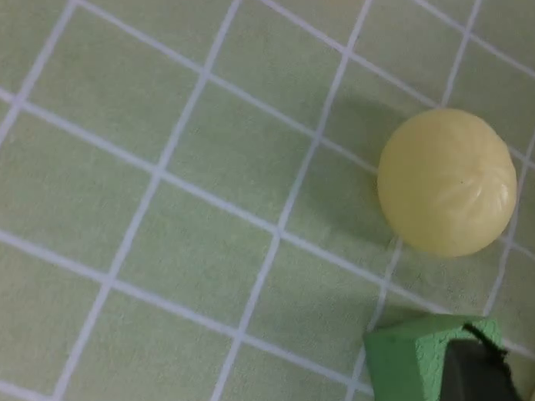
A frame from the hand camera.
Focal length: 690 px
For it to be horizontally centred in the picture, the green cube near <405, 345> would have to travel to the left.
For the yellow bun versus the green cube near <405, 345> in the camera frame, the vertical direction is up.
